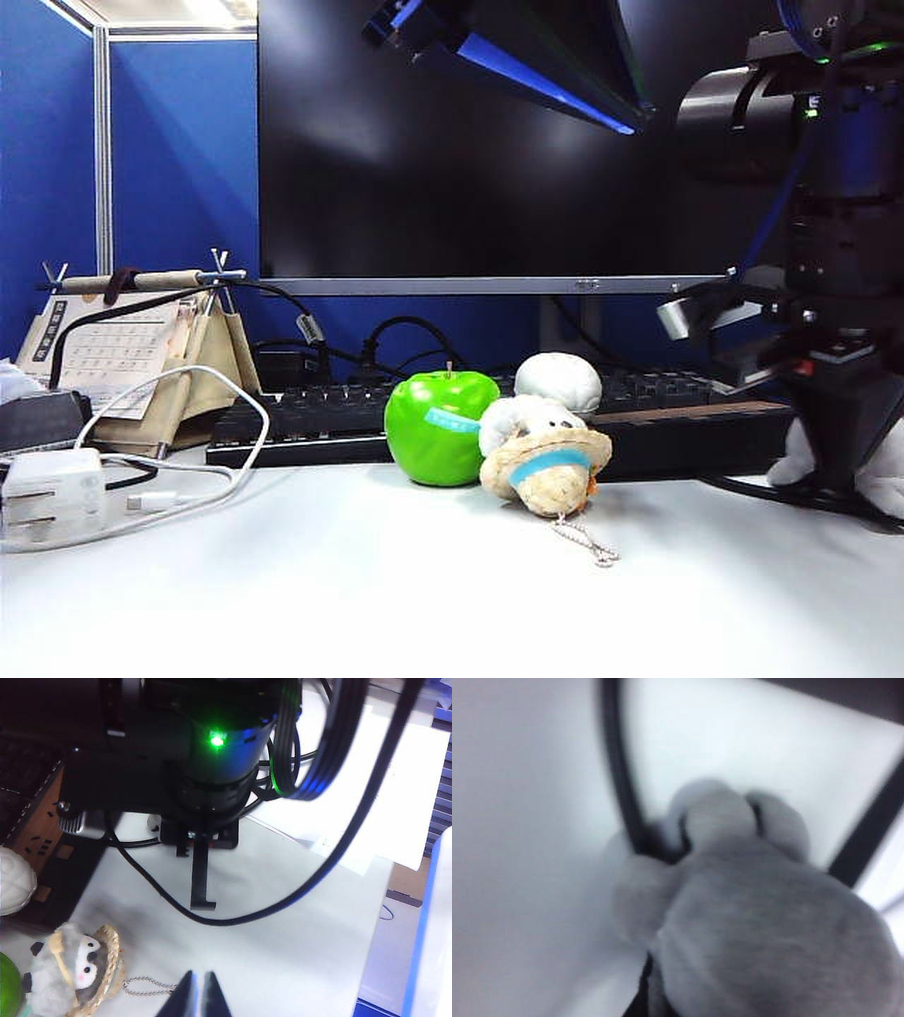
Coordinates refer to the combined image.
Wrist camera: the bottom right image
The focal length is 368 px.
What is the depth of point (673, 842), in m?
0.114
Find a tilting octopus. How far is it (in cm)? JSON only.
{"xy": [768, 939], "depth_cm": 7.1}
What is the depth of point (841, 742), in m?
0.120
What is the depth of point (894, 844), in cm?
13.3
